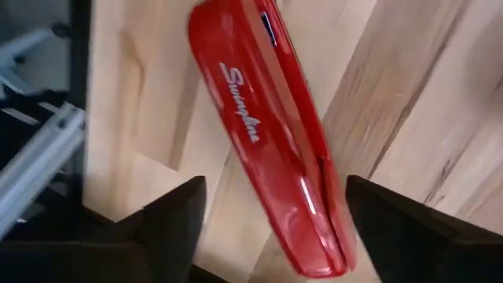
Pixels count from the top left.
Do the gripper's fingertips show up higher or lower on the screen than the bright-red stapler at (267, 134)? The gripper's fingertips are lower in the picture.
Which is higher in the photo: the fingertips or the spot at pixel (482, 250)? In the photo, the fingertips appear higher than the spot at pixel (482, 250).
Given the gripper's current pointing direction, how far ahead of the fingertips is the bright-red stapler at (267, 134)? I'd say 0.3 inches.
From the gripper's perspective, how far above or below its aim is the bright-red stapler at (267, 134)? Around 0.8 inches up, I think.
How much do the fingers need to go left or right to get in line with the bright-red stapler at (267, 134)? 0.2 inches to the left.
